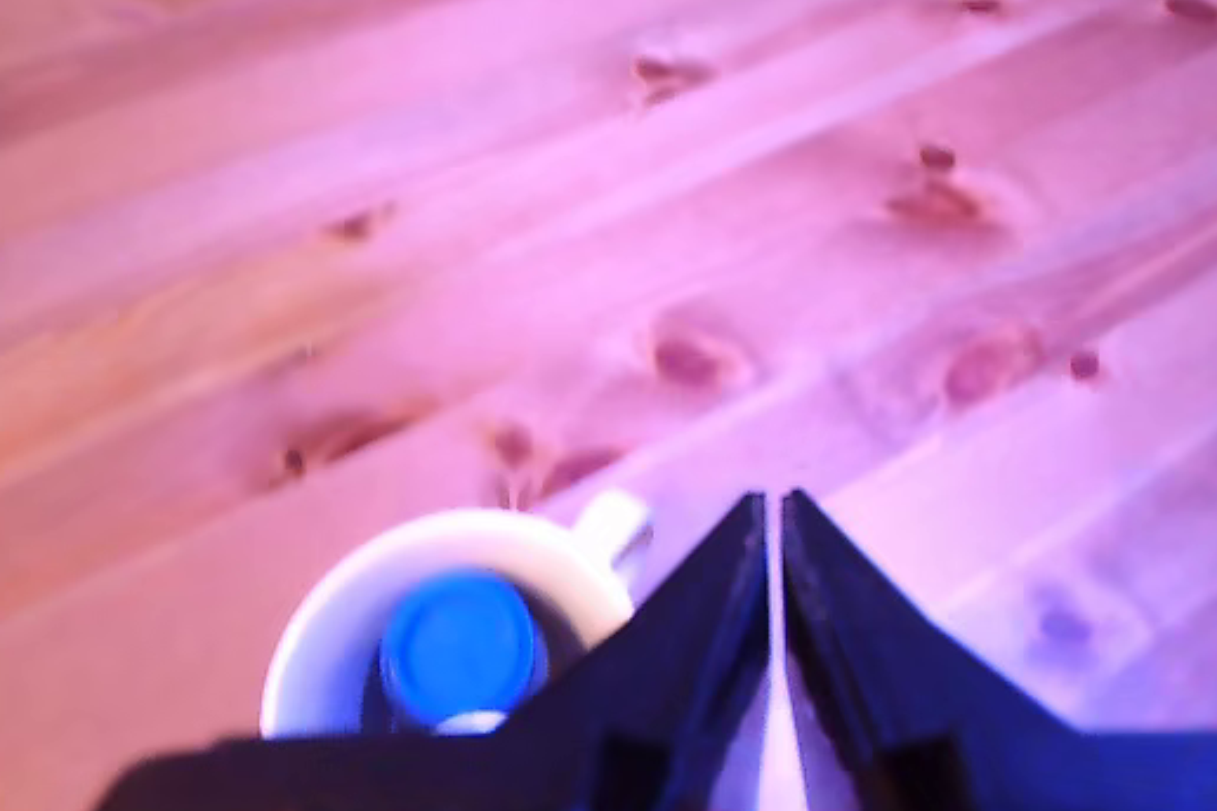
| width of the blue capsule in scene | 3.8 cm |
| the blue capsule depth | 25.7 cm |
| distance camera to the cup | 25.2 cm |
